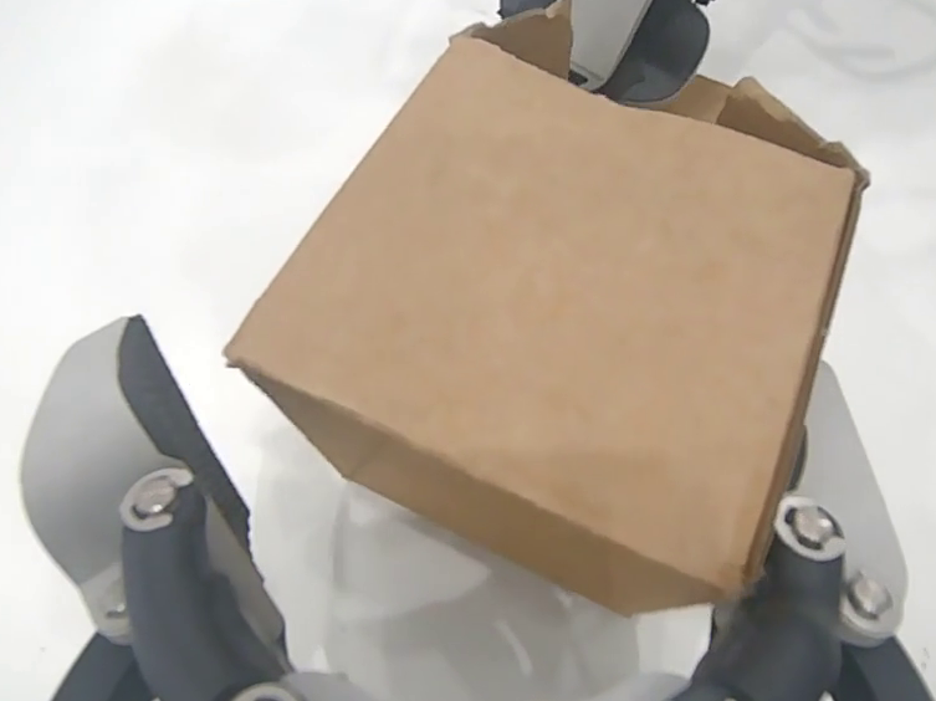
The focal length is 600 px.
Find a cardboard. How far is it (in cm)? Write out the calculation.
Pixel: (553, 323)
Endpoints: (348, 179), (805, 407)
Span in pixels = sqrt((805 - 348)**2 + (407 - 179)**2) = 511 px
Actual span ~ 8.5 cm
Distance = focal length * actual span / span in pixels = 600 * 8.5 / 511 = 10.0 cm
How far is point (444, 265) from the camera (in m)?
0.10
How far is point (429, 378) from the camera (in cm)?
9.2
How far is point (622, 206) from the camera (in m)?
0.10
